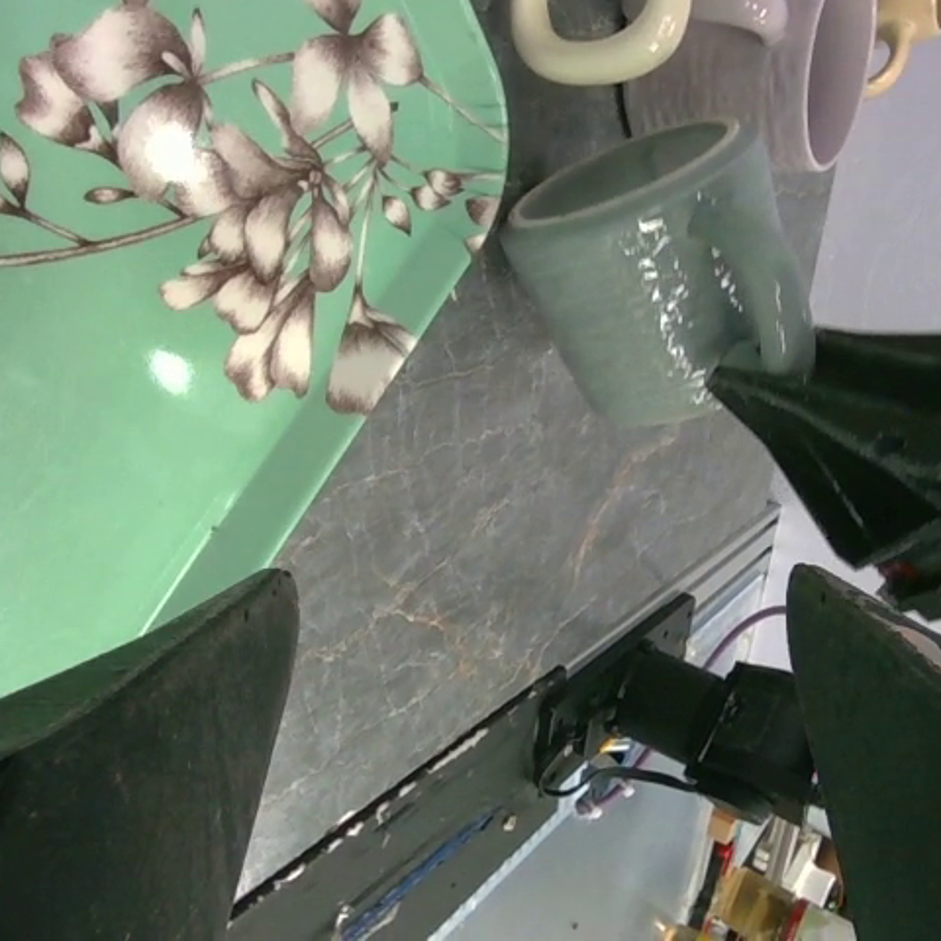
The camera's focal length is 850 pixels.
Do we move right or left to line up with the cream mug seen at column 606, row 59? Confirmed: right.
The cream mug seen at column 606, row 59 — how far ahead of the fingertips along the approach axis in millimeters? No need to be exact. 197 millimeters from the fingertips.
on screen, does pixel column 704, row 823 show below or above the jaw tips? In the photo, pixel column 704, row 823 is below the jaw tips.
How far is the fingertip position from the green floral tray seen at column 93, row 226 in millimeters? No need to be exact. Approximately 143 millimeters.
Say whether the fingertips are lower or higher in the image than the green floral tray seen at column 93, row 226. The fingertips are lower in the image.
